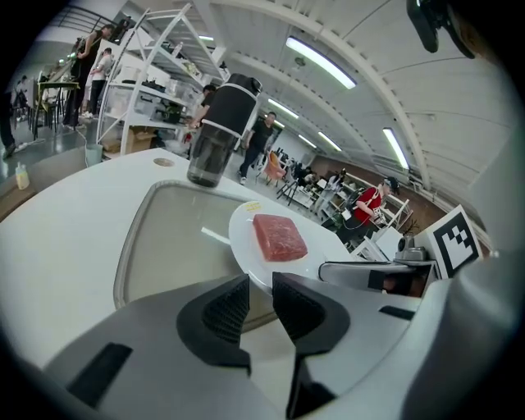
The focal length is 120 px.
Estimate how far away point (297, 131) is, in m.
4.53
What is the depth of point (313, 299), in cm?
6.1
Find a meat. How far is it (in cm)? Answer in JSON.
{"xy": [279, 239], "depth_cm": 14.2}
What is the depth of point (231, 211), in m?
0.26
